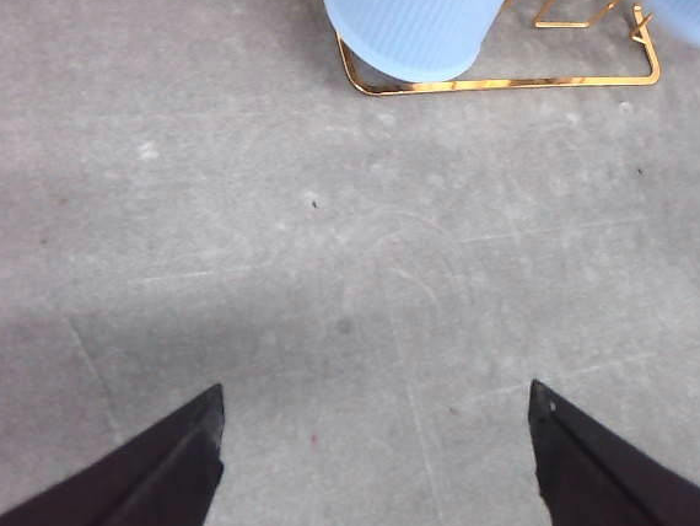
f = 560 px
How far is the spot at (149, 323) from where the picture was taken?
=> Somewhere near 0.245 meters.
please estimate depth for the spot at (237, 288)
=> 0.260 meters or so.
Is the spot at (386, 210) or is the spot at (410, 516) the farther one from the camera?
=> The spot at (386, 210) is the more distant one.
Can you tell me whether the spot at (89, 363) or the spot at (642, 360) is closer to the camera?
=> The spot at (89, 363) is nearer.
How far off is the spot at (237, 288) from the spot at (66, 221)?
=> approx 0.077 meters
What is the depth value of the spot at (66, 221)?
=> Looks like 0.250 meters.
If you measured straight from the spot at (386, 210) to the spot at (89, 363) with a ruler, what would you get?
=> About 0.155 meters, straight-line.
